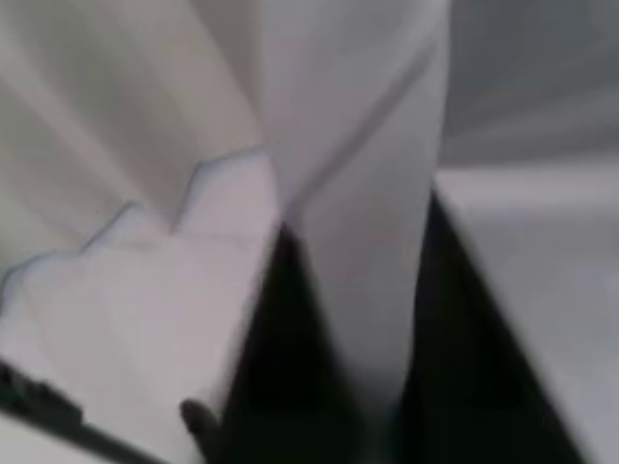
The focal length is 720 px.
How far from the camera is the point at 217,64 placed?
117.7cm

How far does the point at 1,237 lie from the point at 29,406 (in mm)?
733

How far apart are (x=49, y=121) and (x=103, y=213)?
0.233 m

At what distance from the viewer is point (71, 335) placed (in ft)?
4.081

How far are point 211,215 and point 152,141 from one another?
17.2 centimetres

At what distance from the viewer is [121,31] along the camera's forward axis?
43.06 inches

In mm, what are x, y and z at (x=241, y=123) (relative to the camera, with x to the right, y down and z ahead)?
(-124, -203, 1297)

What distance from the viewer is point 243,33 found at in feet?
3.803

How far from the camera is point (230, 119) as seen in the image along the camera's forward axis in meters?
1.293

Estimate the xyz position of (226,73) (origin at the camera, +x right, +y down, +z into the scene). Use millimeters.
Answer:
(-142, -274, 1198)

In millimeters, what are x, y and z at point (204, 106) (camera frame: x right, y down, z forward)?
(-189, -230, 1265)

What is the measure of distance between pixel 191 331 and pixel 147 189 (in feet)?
0.871

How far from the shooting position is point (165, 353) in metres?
1.175

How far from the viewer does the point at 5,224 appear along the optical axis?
1.209 m

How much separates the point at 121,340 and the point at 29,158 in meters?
0.342

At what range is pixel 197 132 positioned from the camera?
4.314ft

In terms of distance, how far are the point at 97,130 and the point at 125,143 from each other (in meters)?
0.064

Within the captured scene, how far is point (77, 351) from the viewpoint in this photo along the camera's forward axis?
4.007ft
